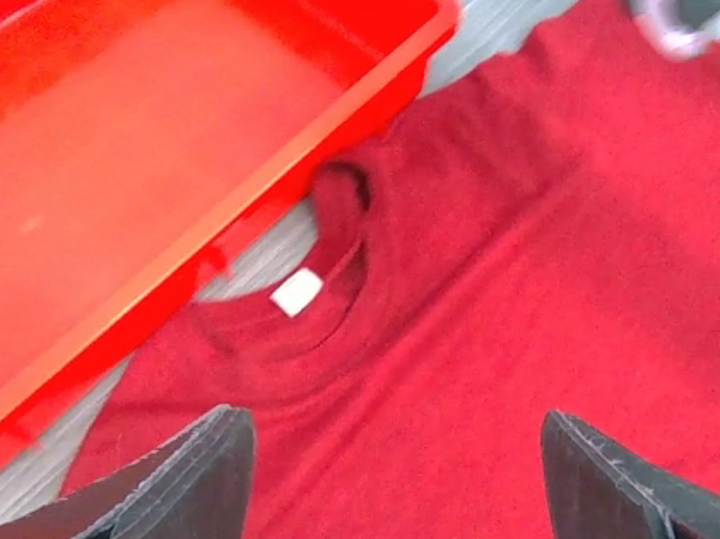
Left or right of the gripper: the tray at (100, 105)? Left.
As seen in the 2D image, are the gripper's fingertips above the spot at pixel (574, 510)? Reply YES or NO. YES.
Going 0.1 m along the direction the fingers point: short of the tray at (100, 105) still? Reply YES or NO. YES.
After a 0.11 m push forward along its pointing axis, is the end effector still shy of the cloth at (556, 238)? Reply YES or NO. YES.
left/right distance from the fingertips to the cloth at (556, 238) 0.102 m to the right.
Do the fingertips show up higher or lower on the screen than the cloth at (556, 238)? Lower.
